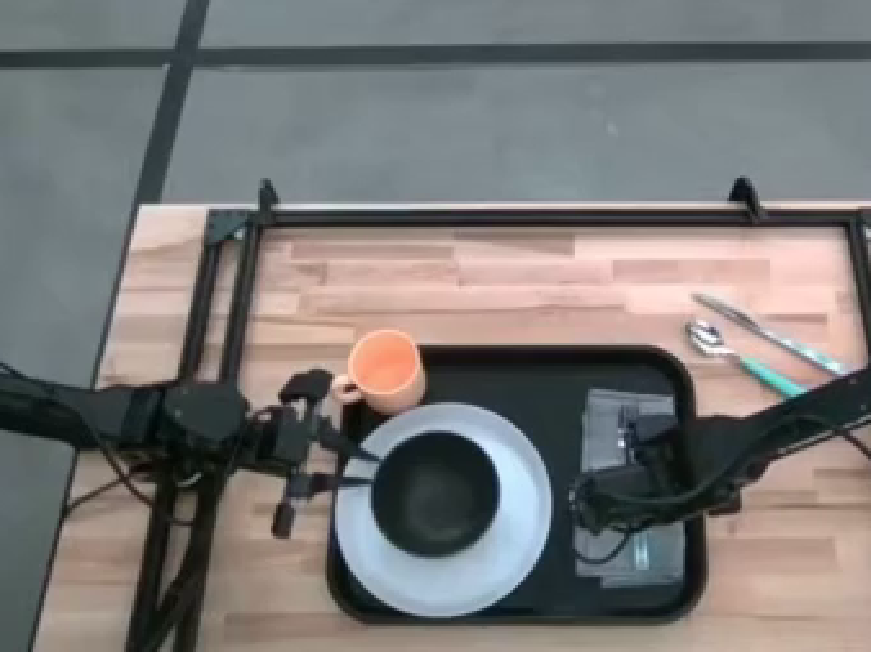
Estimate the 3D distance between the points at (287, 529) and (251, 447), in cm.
9.6
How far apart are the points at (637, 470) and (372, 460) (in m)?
0.314
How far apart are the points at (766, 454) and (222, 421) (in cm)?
51.7
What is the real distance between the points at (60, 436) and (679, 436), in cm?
66.7
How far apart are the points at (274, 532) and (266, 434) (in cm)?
10.3
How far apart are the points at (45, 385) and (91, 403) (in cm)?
4.8
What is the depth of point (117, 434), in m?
0.840
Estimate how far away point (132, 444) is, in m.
0.847
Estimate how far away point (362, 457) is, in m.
0.930
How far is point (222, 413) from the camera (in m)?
0.808
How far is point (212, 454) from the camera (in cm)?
87.2
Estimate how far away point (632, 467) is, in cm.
81.0
